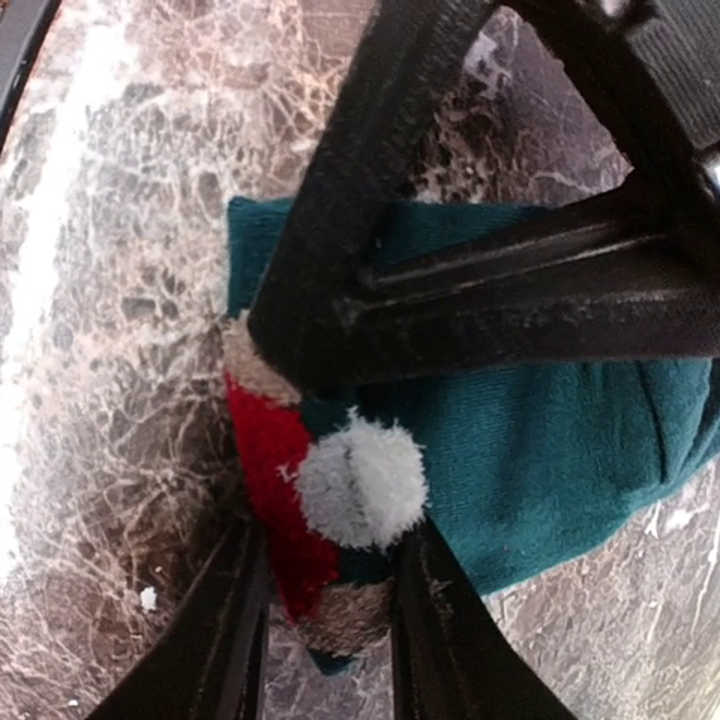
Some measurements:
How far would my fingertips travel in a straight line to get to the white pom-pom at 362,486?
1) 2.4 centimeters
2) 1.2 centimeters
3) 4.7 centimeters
2
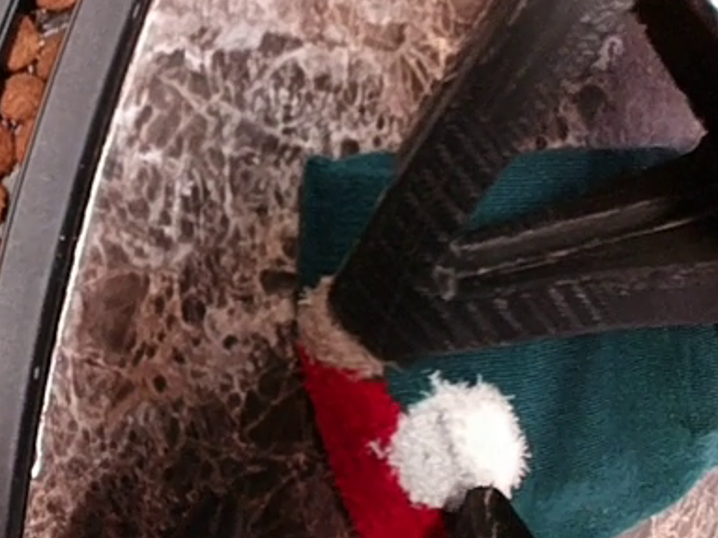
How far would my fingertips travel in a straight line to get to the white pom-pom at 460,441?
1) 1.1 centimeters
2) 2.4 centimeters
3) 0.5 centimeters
2
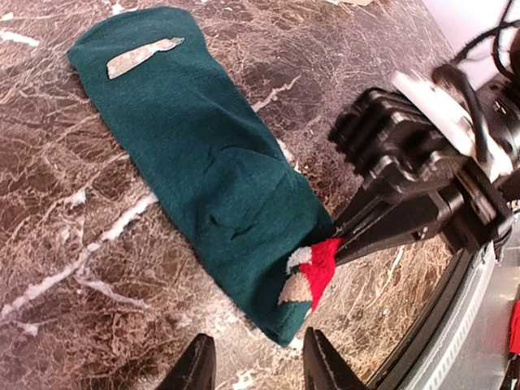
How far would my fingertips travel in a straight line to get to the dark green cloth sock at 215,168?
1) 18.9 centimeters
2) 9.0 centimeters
2
